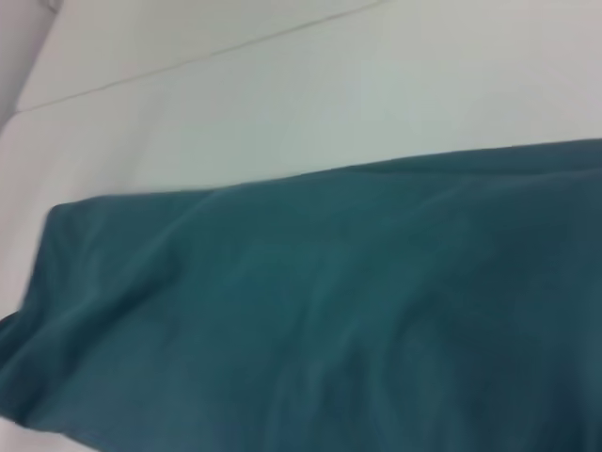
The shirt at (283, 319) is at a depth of 34.5 cm.
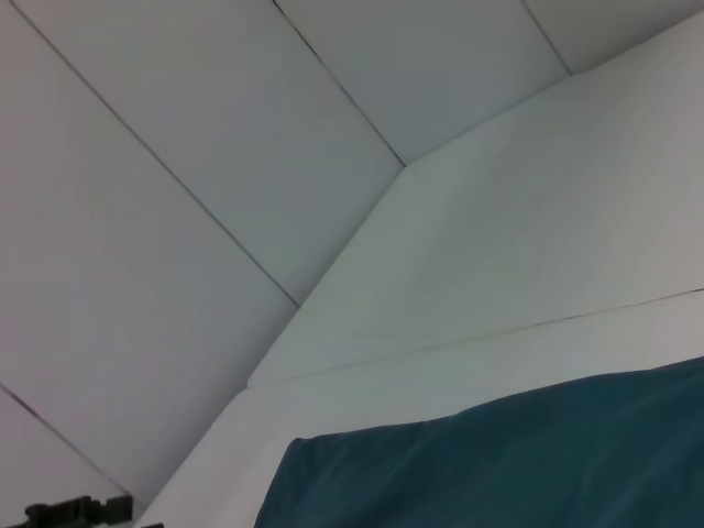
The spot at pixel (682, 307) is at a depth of 47.3 cm.
